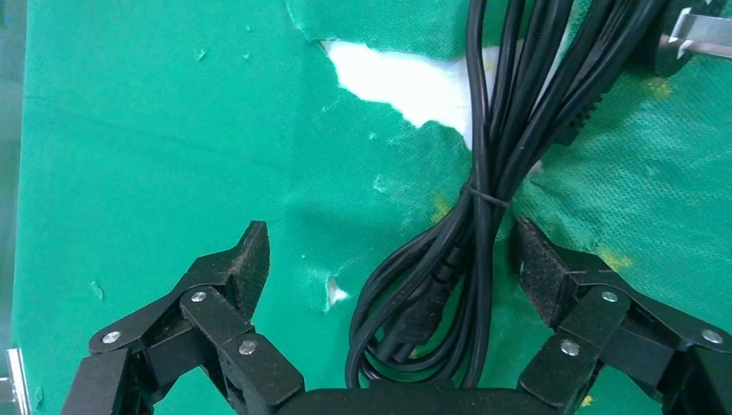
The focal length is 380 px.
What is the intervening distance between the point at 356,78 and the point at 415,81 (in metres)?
0.026

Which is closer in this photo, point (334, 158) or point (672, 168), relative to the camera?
point (672, 168)

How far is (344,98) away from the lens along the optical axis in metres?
0.163

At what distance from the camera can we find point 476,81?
130 mm

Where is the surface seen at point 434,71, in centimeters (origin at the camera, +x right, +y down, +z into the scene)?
(2.7, -5.6, 14.8)

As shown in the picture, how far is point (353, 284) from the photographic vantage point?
17.1 cm

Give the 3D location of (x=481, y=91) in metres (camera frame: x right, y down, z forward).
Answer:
(0.039, -0.042, 0.130)

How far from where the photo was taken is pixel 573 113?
0.373 feet

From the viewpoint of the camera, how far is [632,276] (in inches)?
5.03

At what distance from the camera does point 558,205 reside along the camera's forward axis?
0.443ft

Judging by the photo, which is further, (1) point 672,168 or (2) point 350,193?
(2) point 350,193

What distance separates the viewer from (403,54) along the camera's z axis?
0.152 m

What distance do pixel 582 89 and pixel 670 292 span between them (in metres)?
0.075

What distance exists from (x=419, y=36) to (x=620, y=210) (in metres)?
0.097

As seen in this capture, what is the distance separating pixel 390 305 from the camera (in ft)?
0.463

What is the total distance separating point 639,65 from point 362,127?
3.88 inches

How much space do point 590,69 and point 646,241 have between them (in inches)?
2.41

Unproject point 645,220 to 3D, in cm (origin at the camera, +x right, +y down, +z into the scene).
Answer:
(9.3, 0.3, 12.5)

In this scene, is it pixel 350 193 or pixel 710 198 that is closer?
pixel 710 198

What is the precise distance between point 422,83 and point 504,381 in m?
0.124

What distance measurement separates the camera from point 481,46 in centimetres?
13.0
